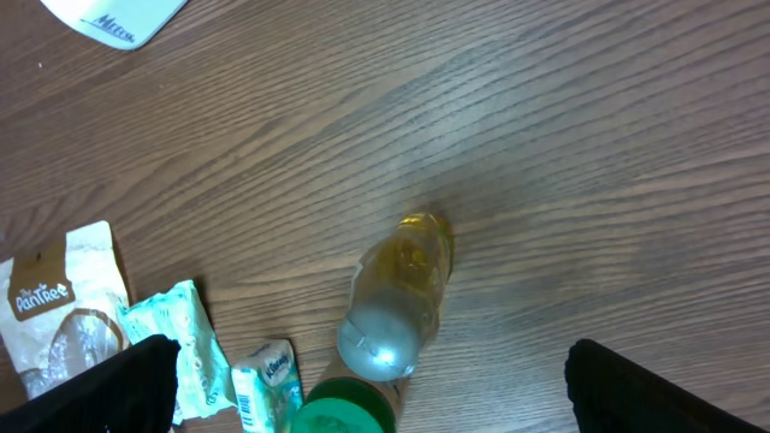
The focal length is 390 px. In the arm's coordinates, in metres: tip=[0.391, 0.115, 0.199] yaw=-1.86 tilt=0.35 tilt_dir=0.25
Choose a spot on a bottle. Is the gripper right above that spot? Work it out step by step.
Bottle: at (389, 326)
Where the gripper would land: (410, 283)
Offset right in the image ≈ -0.005 m
Offset up in the image ≈ -0.011 m
Image right, in the arm's axes = (cos(yaw), sin(yaw)) = (cos(-1.86), sin(-1.86)) = (-0.285, -0.958)
Image up, in the arm's axes = (-sin(yaw), cos(yaw)) = (0.958, -0.285)
Move = offset right * image right + offset up * image up = -0.005 * (-0.285, -0.958) + (-0.011) * (0.958, -0.285) = (-0.009, 0.008) m
Goal = tip + move = (0.391, 0.115) + (-0.009, 0.008) = (0.382, 0.123) m
Distance to move = sqrt((-0.009)^2 + 0.008^2) = 0.012 m
Lined up (within 0.02 m)? 0.012 < 0.02, so yes
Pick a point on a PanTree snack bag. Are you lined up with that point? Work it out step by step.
PanTree snack bag: at (63, 288)
Where the gripper would land: (410, 283)
Offset right in the image ≈ -0.331 m
Offset up in the image ≈ -0.066 m
Image right, in the arm's axes = (cos(yaw), sin(yaw)) = (cos(-1.86), sin(-1.86)) = (-0.285, -0.958)
Image up, in the arm's axes = (-sin(yaw), cos(yaw)) = (0.958, -0.285)
Move = offset right * image right + offset up * image up = -0.331 * (-0.285, -0.958) + (-0.066) * (0.958, -0.285) = (0.031, 0.336) m
Goal = tip + move = (0.391, 0.115) + (0.031, 0.336) = (0.422, 0.451) m
Distance to move = sqrt(0.031^2 + 0.336^2) = 0.337 m
Lined up (within 0.02 m)? 0.337 >= 0.02, so no
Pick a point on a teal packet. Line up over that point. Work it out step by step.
Teal packet: at (170, 314)
Where the gripper would land: (410, 283)
Offset right in the image ≈ -0.214 m
Offset up in the image ≈ -0.078 m
Image right, in the arm's axes = (cos(yaw), sin(yaw)) = (cos(-1.86), sin(-1.86)) = (-0.285, -0.958)
Image up, in the arm's axes = (-sin(yaw), cos(yaw)) = (0.958, -0.285)
Move = offset right * image right + offset up * image up = -0.214 * (-0.285, -0.958) + (-0.078) * (0.958, -0.285) = (-0.014, 0.227) m
Goal = tip + move = (0.391, 0.115) + (-0.014, 0.227) = (0.377, 0.342) m
Distance to move = sqrt((-0.014)^2 + 0.227^2) = 0.227 m
Already lined up (within 0.02 m)? 0.227 >= 0.02, so no
